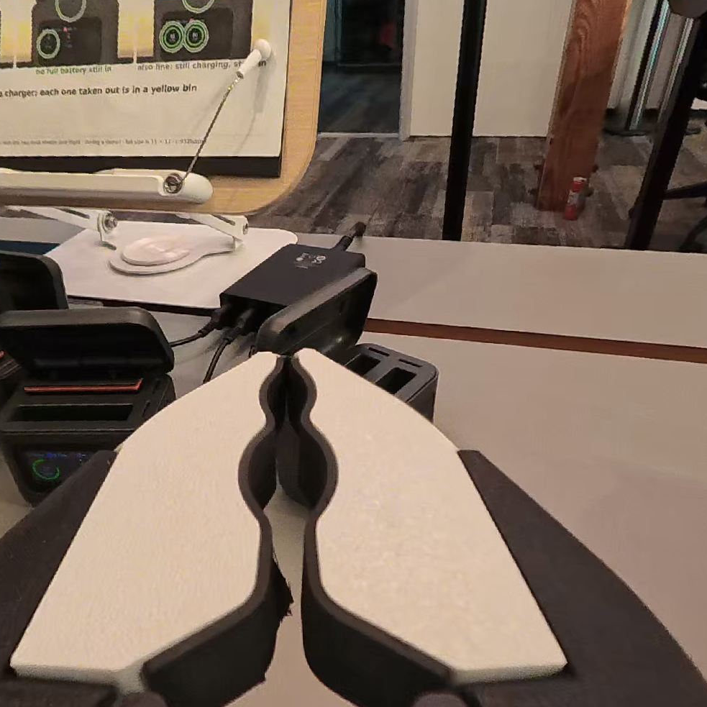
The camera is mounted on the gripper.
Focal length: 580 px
1. Determine whether the spot at pixel column 111, row 181 is positioned at a distance of less than 16 centimeters from the camera. Reply YES or NO.
NO
2. Is the spot at pixel column 101, row 145 less than 20 centimeters out from the lens? Reply YES or NO.
NO
3. Tell me which of the spot at pixel column 147, row 700 and the spot at pixel column 139, row 28 sits nearer to the lens.
The spot at pixel column 147, row 700
4. Need to know if the spot at pixel column 58, row 169 is further from the camera than the spot at pixel column 311, row 488. Reply YES or NO.
YES
